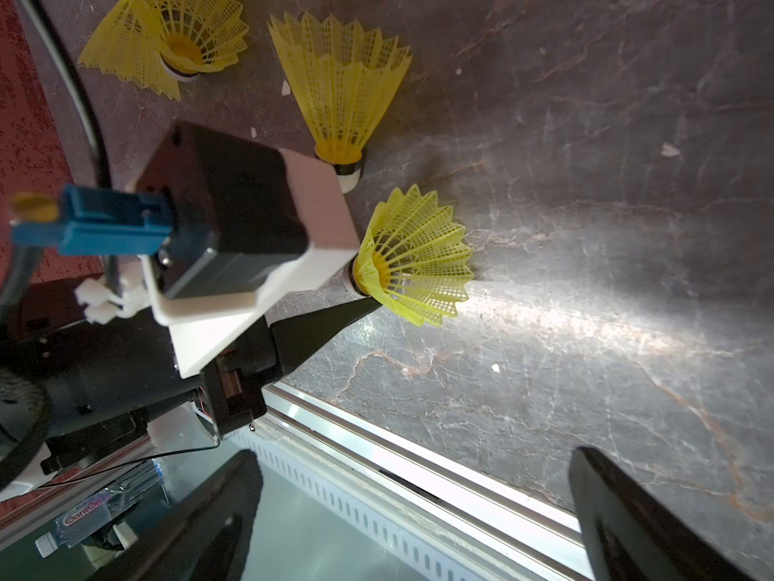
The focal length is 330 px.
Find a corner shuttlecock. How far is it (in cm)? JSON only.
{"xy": [411, 271], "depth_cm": 17.5}
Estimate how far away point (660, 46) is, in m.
0.118
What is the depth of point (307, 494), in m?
0.362
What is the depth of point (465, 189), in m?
0.172
